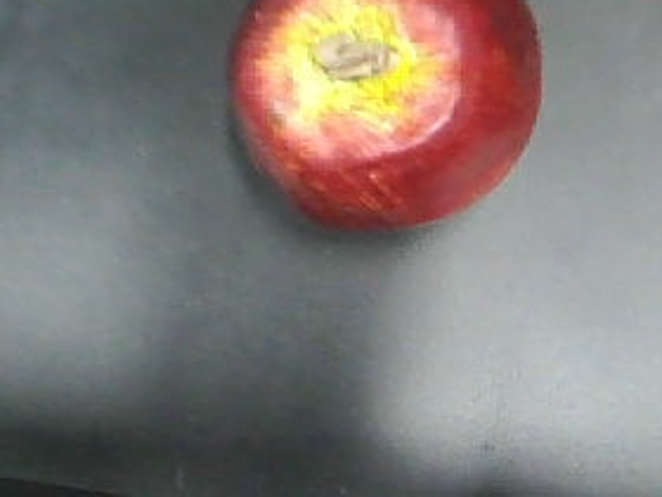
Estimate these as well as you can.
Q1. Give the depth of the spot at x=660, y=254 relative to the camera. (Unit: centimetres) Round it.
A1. That's 31 cm.

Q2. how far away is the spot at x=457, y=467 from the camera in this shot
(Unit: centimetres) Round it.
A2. Close to 32 cm.

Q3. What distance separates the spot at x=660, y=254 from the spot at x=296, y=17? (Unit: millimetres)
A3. The distance is about 129 mm.

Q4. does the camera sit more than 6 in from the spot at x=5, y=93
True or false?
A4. True.

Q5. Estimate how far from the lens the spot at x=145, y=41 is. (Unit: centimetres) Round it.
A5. Approximately 33 cm.

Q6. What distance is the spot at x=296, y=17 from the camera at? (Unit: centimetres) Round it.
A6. About 25 cm.

